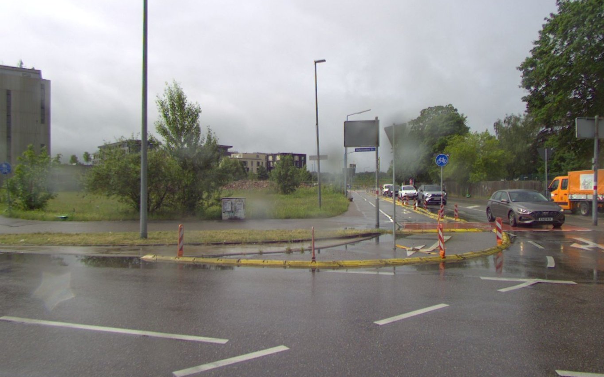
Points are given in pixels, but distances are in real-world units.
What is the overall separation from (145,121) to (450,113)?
61.8 metres

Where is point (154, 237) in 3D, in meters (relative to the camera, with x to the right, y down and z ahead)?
(-4.50, 1.43, 13.15)

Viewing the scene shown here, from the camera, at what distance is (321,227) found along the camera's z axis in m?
18.0

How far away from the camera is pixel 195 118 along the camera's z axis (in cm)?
2022

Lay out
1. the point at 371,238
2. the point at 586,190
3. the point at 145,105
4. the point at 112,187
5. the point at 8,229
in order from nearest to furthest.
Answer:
the point at 145,105 < the point at 371,238 < the point at 8,229 < the point at 112,187 < the point at 586,190

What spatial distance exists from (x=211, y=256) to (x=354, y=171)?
33343mm

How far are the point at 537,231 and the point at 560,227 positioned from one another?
2.69 ft

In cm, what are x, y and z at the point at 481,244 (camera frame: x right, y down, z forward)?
(492, 148, 1256)

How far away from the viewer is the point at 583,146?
4896cm

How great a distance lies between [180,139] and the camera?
2112cm

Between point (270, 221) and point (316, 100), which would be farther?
point (316, 100)

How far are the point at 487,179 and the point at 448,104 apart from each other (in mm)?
26755

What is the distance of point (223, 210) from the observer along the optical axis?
20.5 meters

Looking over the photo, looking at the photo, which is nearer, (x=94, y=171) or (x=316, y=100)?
(x=94, y=171)

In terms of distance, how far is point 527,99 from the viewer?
48481 mm

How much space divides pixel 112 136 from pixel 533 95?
4385 centimetres

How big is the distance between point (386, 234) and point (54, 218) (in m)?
14.8

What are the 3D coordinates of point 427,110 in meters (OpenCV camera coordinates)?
(22.39, -13.67, 81.40)

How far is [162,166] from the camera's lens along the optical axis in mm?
21416

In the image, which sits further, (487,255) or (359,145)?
(359,145)

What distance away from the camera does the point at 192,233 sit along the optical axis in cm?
1507

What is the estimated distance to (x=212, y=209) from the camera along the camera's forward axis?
24.8 meters

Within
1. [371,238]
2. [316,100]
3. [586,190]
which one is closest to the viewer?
[371,238]
